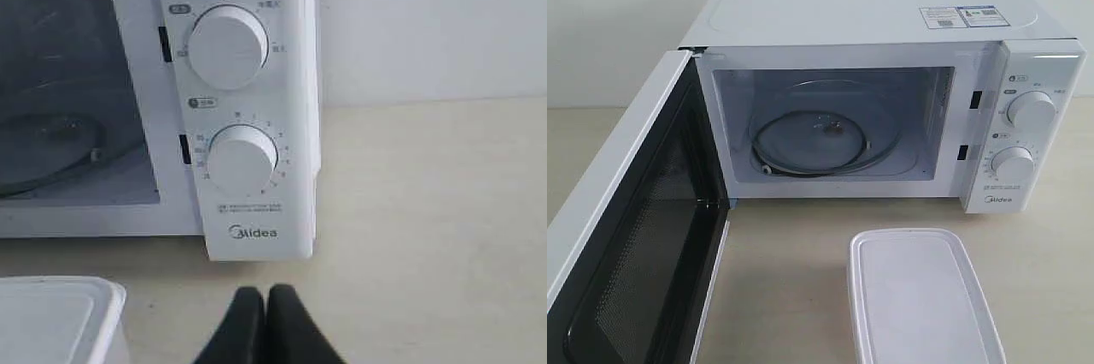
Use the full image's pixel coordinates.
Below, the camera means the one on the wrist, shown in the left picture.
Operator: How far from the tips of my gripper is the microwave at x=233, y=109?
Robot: About 8.9 inches
